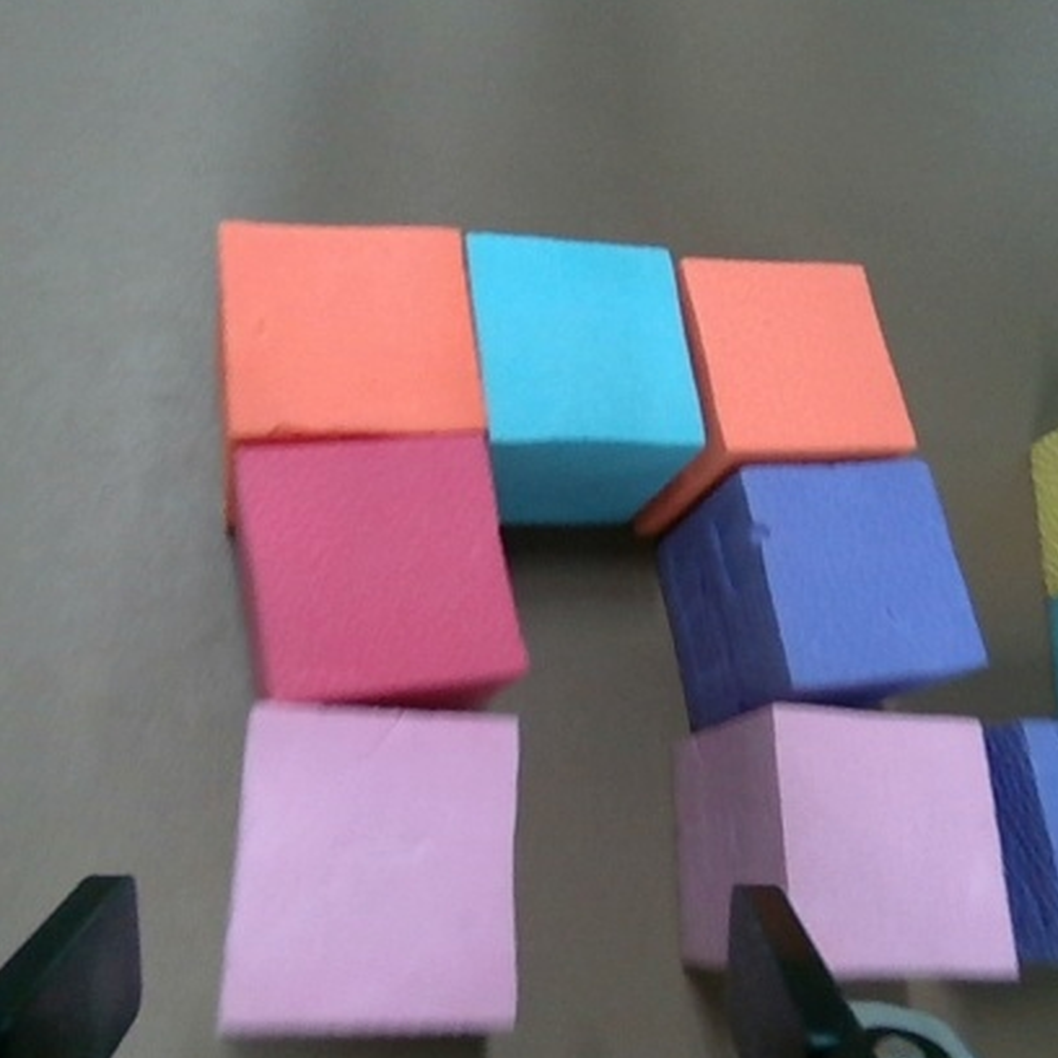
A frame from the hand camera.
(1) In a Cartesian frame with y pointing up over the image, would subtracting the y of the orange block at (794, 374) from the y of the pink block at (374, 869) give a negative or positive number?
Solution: negative
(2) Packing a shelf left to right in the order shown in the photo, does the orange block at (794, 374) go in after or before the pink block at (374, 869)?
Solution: after
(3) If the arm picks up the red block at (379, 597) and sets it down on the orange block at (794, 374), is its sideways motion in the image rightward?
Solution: yes
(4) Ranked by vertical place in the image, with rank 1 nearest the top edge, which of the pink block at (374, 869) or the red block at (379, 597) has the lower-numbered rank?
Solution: the red block
